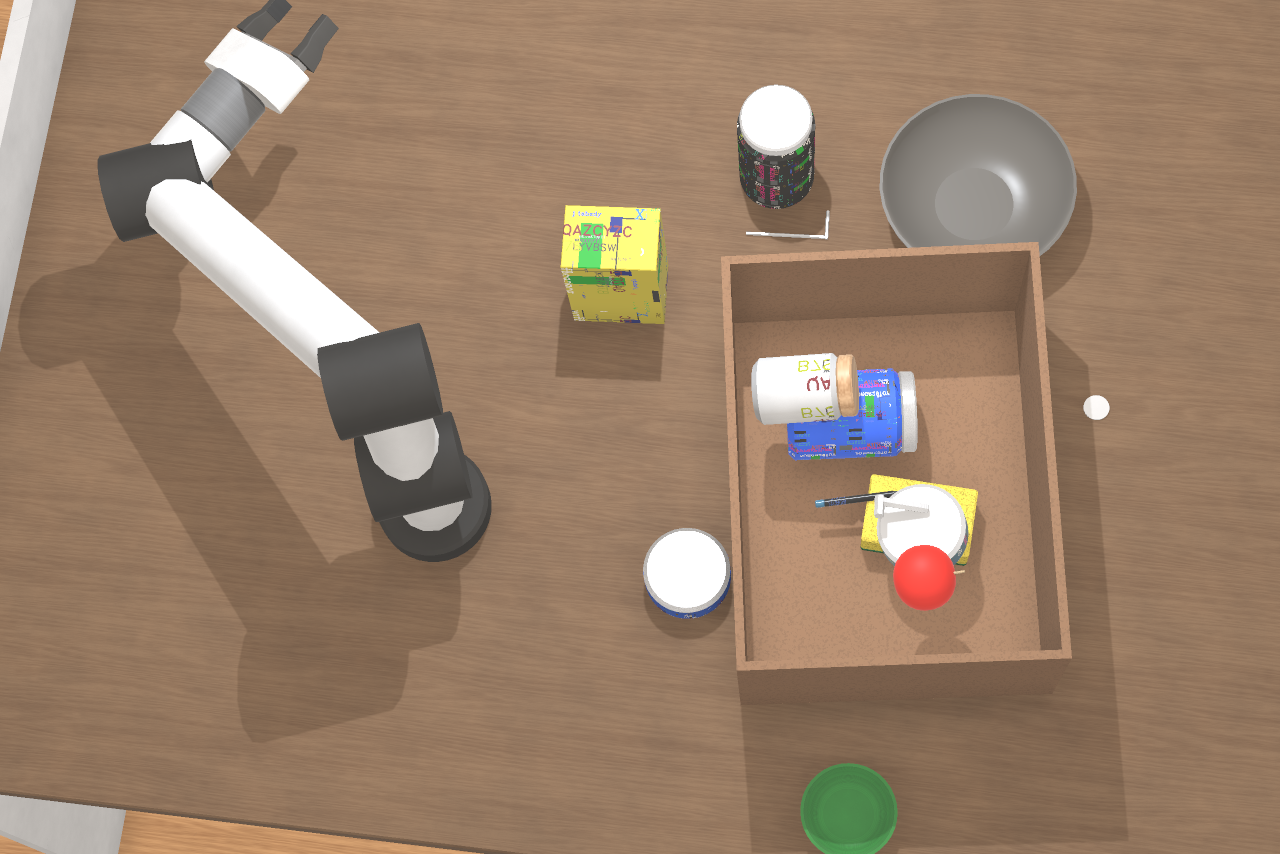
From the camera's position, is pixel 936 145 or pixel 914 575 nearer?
pixel 914 575

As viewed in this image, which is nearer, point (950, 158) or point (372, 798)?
point (372, 798)

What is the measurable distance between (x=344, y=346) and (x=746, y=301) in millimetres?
451

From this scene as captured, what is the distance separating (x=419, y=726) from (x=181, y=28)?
0.809 meters

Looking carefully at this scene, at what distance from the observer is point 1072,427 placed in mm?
2366

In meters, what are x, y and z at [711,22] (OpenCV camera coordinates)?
(0.076, -0.429, 2.522)

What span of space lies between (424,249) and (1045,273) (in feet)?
2.093

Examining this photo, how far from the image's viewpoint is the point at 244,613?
236.3 cm

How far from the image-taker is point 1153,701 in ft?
7.484

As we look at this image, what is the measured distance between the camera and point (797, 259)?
225.6 centimetres

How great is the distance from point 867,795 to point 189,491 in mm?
743

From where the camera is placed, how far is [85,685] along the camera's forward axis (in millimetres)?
2351

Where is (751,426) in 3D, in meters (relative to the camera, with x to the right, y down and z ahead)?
(0.112, -0.001, 2.384)

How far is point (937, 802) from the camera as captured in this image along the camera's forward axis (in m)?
2.266

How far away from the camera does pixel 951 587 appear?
2.203m

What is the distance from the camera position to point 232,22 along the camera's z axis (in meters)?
2.557
